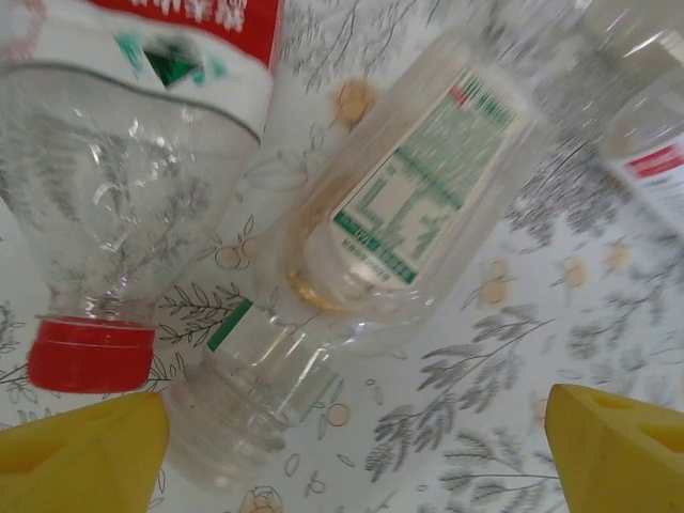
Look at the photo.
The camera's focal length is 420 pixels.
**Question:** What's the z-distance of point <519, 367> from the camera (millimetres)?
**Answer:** It's about 193 millimetres away.

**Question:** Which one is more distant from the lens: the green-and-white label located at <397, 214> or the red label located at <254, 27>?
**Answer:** The red label lies farther out.

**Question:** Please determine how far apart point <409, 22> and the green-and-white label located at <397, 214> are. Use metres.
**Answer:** They're about 0.126 metres apart.

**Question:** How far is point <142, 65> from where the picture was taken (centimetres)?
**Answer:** Roughly 12.6 centimetres.

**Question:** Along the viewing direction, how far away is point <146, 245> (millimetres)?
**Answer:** Approximately 127 millimetres.

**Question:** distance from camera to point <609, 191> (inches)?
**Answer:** Point <609, 191> sits about 8.6 inches away.

